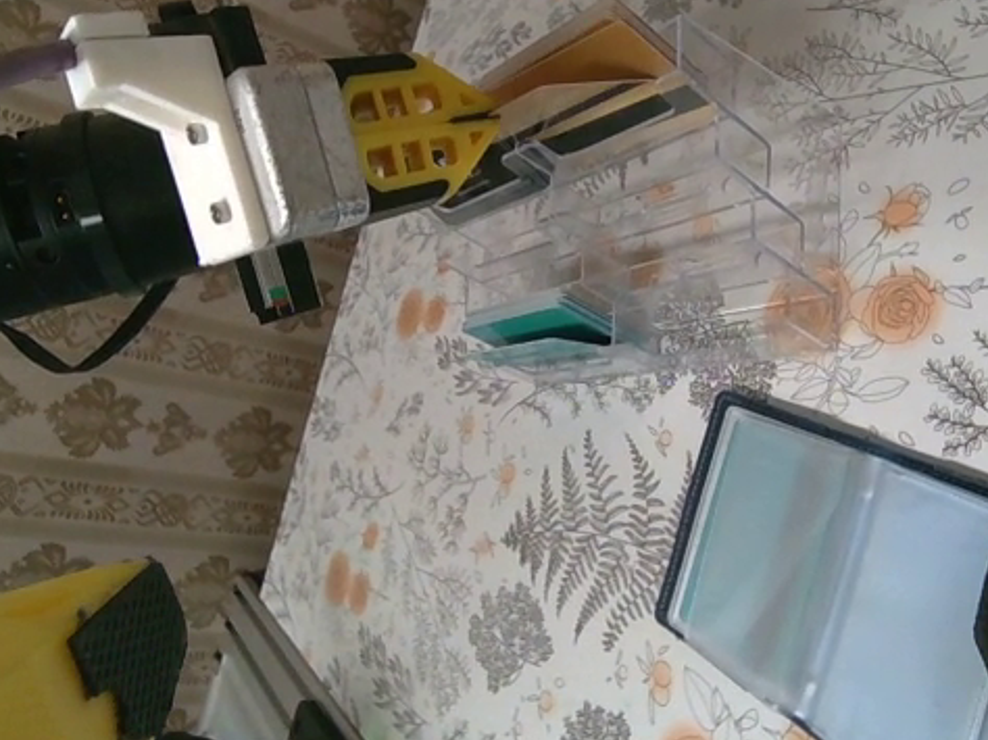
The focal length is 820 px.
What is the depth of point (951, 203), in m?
0.295
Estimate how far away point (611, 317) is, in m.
0.386
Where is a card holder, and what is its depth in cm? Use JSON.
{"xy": [843, 628], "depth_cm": 27.3}
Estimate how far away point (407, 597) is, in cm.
51.8
